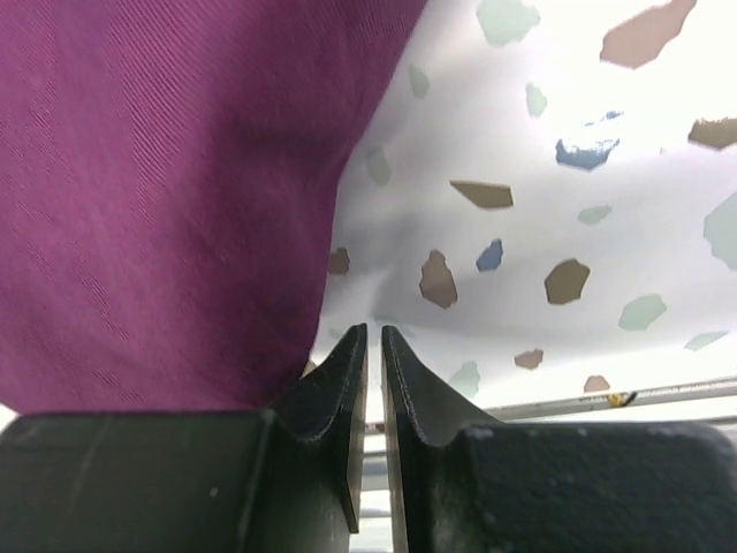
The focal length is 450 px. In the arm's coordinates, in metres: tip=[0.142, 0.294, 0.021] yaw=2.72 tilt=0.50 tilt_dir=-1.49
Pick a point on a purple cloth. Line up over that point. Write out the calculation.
Purple cloth: at (180, 135)
Where the gripper would land: (383, 320)
Gap right in the image ≈ -0.031 m
Gap up in the image ≈ 0.067 m
Image right, in the arm's axes = (cos(yaw), sin(yaw)) = (cos(2.72), sin(2.72)) = (-0.912, 0.409)
Image up, in the arm's axes = (-sin(yaw), cos(yaw)) = (-0.409, -0.912)
Move = gap right × image right + gap up × image up = -0.031 × (-0.912, 0.409) + 0.067 × (-0.409, -0.912) = (0.001, -0.074) m
Target = tip + move = (0.142, 0.294) + (0.001, -0.074) = (0.143, 0.220) m
Length of the move = √(0.001² + (-0.074)²) = 0.074 m
Lined up before moving (within 0.02 m)? 0.074 ≥ 0.02, so no
